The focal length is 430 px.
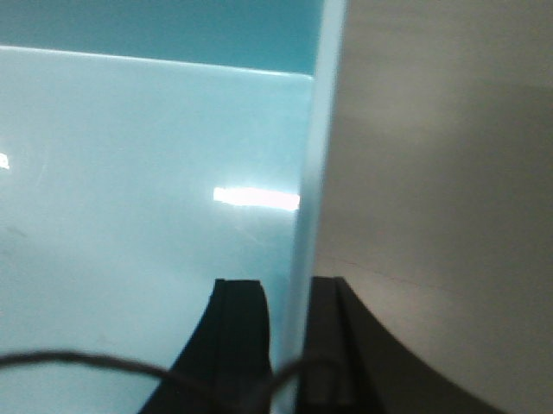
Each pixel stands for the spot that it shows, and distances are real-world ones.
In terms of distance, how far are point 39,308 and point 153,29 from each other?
13.0cm

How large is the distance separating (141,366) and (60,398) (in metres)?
0.034

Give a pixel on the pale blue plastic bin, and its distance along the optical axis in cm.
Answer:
(130,172), 19.6 cm

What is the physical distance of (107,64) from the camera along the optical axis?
20.4 centimetres

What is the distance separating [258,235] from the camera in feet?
0.612

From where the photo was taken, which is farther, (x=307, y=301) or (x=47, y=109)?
(x=47, y=109)

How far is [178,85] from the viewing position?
0.652 ft

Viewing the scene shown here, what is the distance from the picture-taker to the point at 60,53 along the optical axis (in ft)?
0.684

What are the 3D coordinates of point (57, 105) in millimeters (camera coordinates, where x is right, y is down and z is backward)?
(-103, -41, -204)

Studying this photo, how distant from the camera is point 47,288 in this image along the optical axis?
192 mm

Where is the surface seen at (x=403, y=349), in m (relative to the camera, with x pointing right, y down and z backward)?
(0.024, 0.030, -0.082)

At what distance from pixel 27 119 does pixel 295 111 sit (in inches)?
4.93

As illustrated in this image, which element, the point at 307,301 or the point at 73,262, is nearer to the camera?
the point at 307,301

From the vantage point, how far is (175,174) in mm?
195

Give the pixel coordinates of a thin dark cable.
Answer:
[104, 360]

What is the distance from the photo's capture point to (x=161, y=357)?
18.6 centimetres

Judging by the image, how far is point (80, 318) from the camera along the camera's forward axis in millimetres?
190

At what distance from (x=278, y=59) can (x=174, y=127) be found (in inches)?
2.19

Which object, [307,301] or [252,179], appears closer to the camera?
[307,301]
